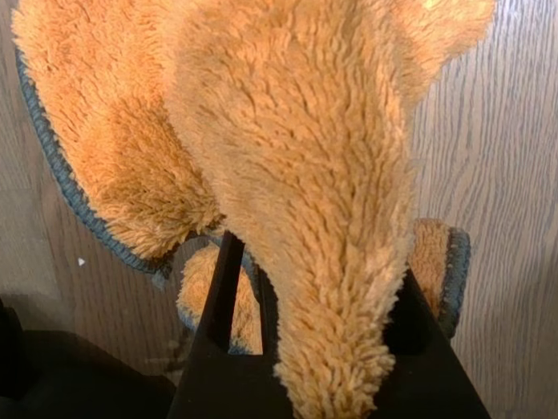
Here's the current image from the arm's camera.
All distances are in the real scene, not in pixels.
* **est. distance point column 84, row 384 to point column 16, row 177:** 21.5 centimetres.
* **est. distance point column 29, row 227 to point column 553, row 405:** 61.4 centimetres.
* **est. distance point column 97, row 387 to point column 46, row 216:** 18.1 centimetres.
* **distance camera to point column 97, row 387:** 51.6 centimetres.
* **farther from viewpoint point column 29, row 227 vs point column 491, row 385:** Point column 491, row 385.
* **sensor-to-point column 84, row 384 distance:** 51.0 centimetres.
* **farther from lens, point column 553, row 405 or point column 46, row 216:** Point column 553, row 405.
